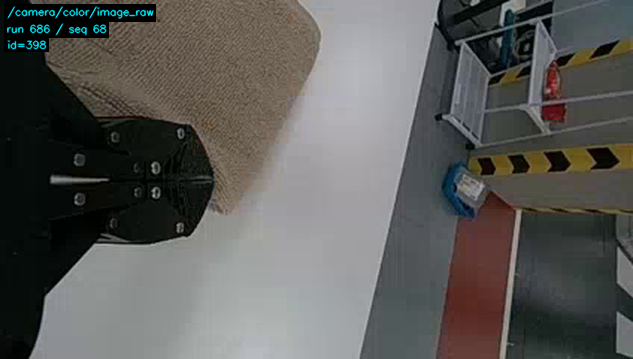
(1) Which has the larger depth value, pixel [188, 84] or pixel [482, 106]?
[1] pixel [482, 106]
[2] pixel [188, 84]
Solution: [1] pixel [482, 106]
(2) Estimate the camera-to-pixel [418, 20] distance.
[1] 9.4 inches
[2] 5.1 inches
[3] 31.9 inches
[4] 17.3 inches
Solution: [4] 17.3 inches
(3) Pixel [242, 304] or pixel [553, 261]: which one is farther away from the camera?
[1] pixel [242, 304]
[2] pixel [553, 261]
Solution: [2] pixel [553, 261]
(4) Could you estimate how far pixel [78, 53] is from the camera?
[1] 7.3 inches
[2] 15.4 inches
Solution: [1] 7.3 inches
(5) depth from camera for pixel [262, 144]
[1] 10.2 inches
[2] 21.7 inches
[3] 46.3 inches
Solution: [1] 10.2 inches
